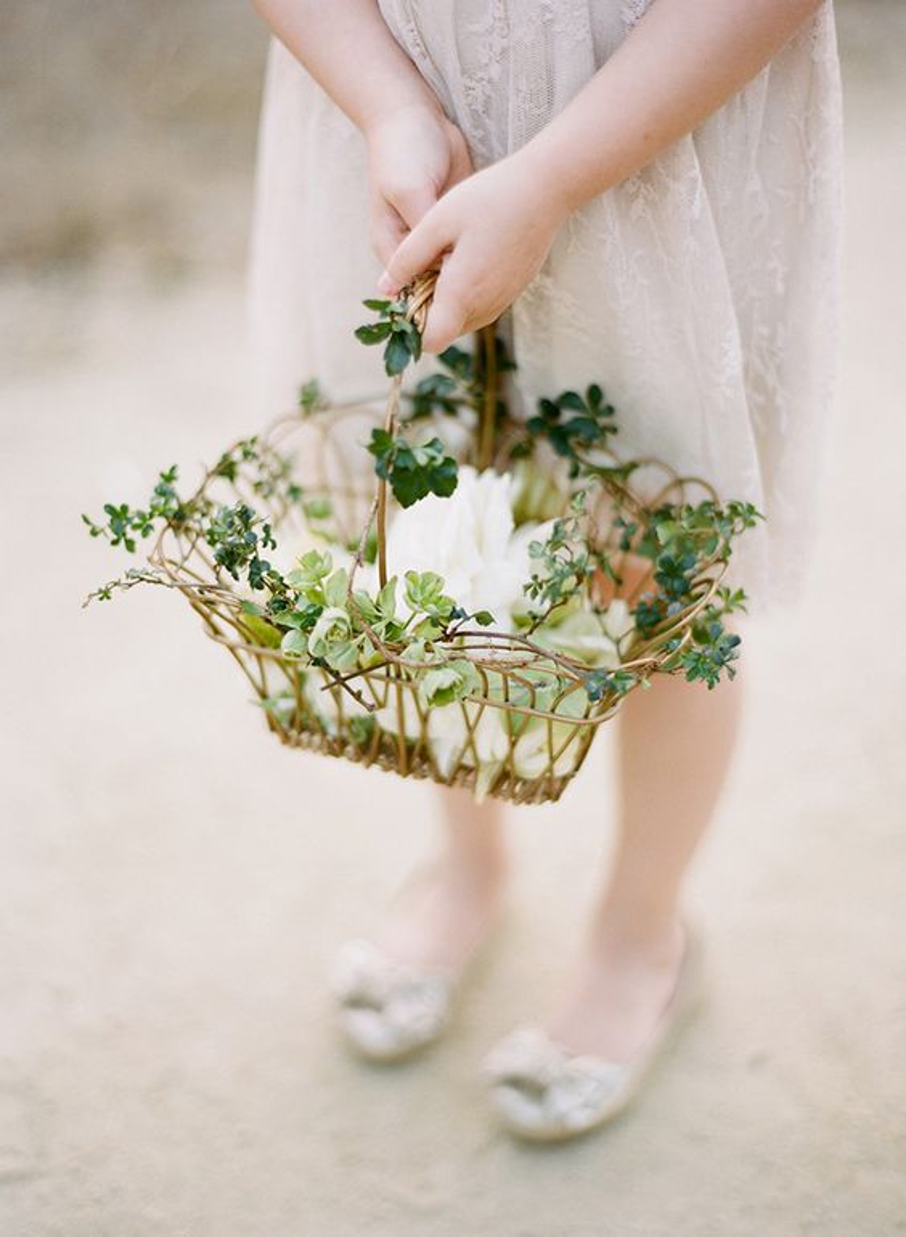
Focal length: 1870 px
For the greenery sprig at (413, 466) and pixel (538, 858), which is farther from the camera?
pixel (538, 858)

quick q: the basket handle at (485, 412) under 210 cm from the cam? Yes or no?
Yes

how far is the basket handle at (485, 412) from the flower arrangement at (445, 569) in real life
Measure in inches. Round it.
6

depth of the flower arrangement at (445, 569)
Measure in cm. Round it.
98

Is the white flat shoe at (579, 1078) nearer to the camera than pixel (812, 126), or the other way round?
pixel (812, 126)

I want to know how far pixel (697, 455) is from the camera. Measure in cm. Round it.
104

